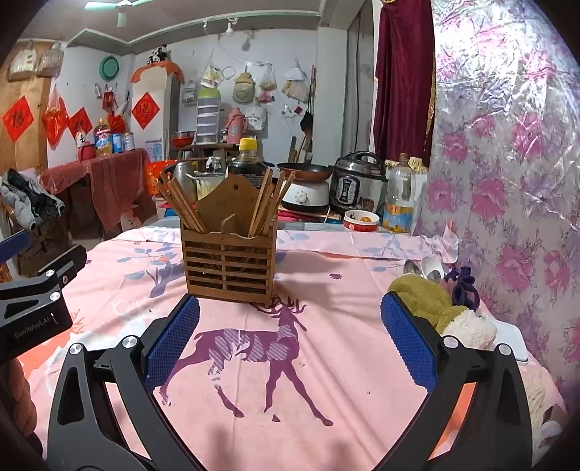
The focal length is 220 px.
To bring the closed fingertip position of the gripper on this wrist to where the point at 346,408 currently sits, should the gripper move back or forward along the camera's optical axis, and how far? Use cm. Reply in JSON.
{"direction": "forward", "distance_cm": 3.6}

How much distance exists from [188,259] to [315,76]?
7.509ft

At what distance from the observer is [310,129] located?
7.245 ft

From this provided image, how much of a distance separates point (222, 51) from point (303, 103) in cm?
120.4

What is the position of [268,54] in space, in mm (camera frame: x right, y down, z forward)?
(-252, -1985, 1908)

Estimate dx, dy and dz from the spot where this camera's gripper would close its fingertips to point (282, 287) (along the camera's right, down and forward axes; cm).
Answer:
(-1.6, 6.3, 26.2)

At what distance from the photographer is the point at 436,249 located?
56.9cm

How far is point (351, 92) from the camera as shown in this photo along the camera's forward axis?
192.8cm

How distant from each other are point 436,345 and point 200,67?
9.699ft

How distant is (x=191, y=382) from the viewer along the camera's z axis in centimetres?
18.4

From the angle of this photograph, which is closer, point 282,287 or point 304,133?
point 282,287

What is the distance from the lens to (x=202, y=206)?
363 millimetres

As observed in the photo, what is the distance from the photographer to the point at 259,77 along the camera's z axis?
6.648 feet

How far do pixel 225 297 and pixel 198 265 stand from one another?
6.8 centimetres

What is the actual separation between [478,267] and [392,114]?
817 millimetres

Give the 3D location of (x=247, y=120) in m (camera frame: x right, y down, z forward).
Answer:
(-0.424, -1.104, 1.991)

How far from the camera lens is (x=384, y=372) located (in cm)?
20.7

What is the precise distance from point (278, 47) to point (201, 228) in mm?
2587

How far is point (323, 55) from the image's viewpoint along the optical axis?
1.755m

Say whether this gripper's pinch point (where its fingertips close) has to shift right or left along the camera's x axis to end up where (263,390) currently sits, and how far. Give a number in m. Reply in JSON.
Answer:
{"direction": "left", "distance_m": 0.029}

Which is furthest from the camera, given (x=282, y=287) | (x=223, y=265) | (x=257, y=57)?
(x=257, y=57)

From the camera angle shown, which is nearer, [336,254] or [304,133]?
[336,254]

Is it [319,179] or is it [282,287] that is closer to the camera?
[282,287]

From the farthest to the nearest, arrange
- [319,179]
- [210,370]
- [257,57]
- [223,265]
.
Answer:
1. [257,57]
2. [319,179]
3. [223,265]
4. [210,370]

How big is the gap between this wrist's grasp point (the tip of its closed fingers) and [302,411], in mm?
144

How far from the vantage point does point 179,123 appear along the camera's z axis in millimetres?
2204

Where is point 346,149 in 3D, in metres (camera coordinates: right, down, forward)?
(0.577, -0.854, 2.165)
